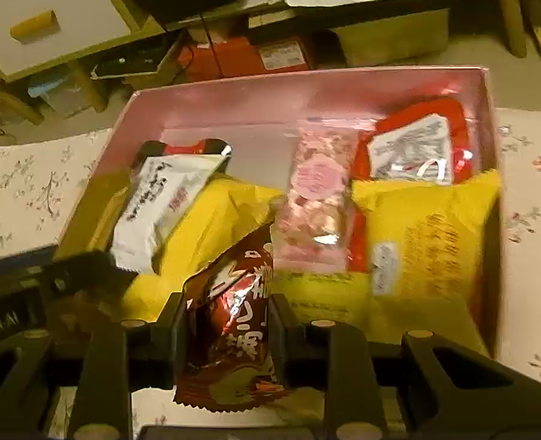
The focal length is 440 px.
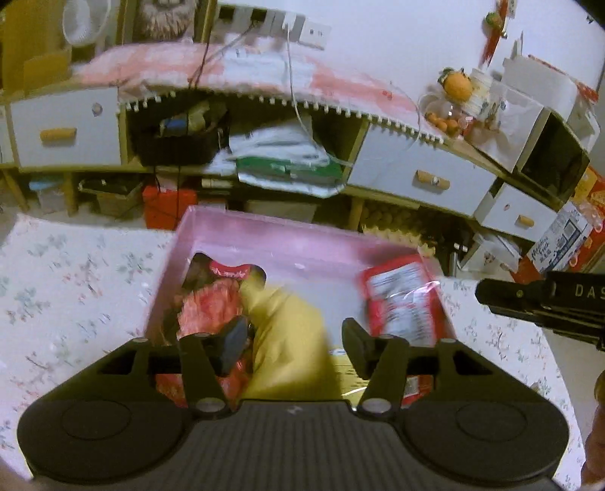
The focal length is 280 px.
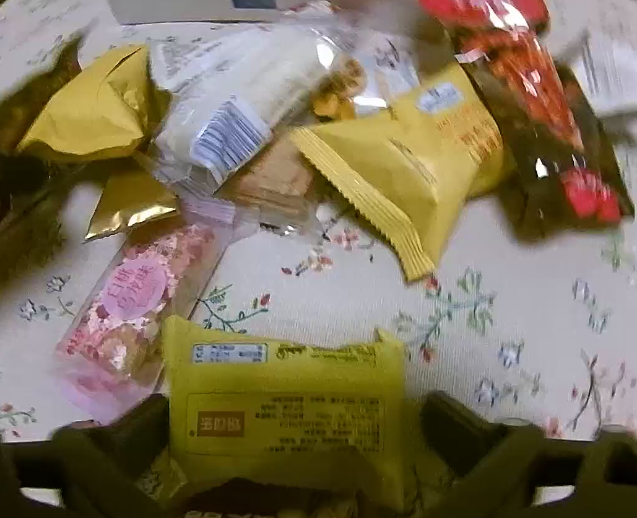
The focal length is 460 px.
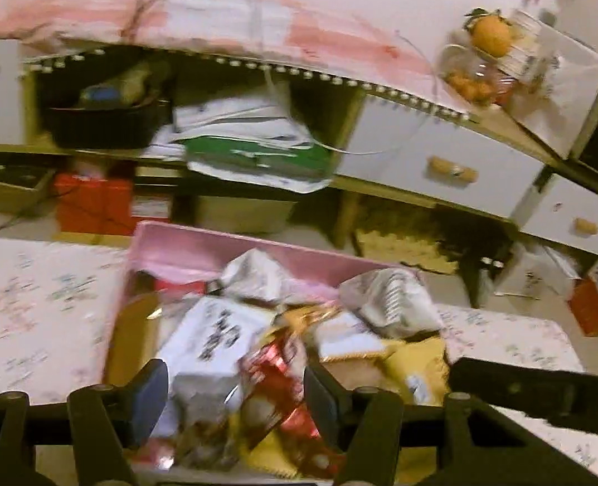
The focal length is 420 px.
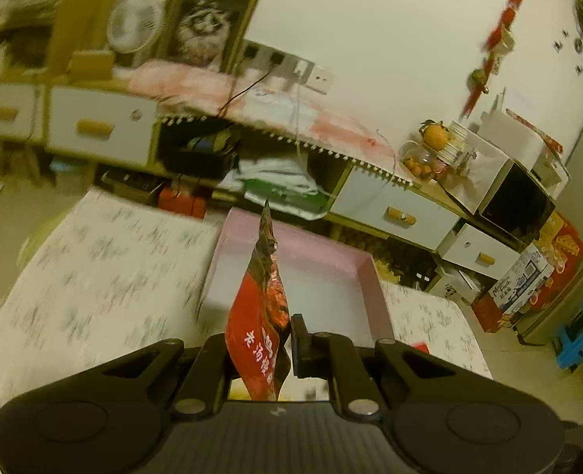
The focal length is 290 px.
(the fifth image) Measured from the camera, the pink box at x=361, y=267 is 19.5 inches away.
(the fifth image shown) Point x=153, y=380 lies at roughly 2.5 inches from the camera.
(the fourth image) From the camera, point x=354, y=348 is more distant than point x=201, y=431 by 2.5 inches.
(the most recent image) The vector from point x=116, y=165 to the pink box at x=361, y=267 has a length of 29.4 inches.
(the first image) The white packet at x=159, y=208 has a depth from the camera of 8.6 inches.
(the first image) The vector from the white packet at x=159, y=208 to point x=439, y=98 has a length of 6.9 inches.
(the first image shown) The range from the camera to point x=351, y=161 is 9.5 inches.
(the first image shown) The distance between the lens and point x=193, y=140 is 12.8 inches.
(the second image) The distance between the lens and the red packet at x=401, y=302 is 9.5 inches.
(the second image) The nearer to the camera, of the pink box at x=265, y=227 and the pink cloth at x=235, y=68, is the pink box.
